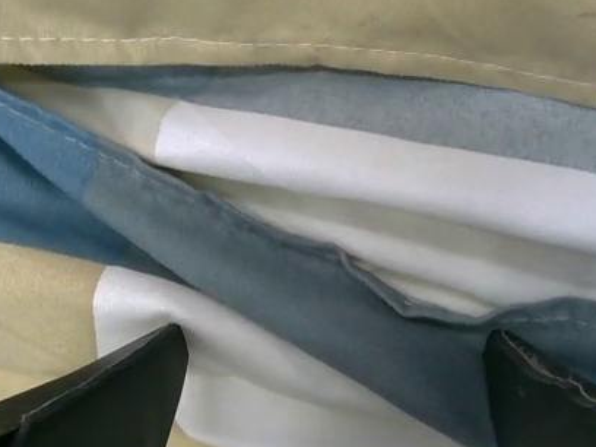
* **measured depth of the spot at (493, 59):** 12 centimetres
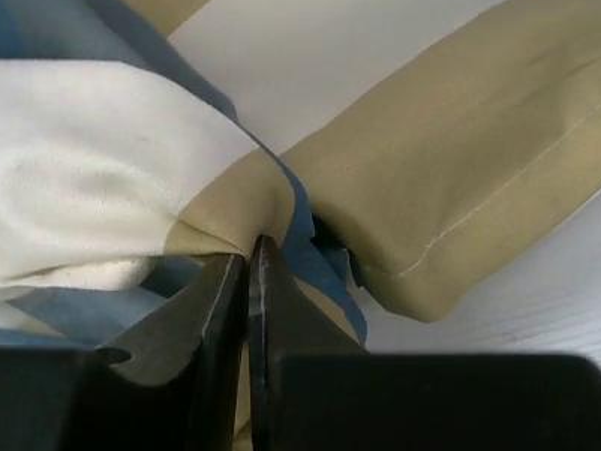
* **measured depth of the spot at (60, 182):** 14 centimetres
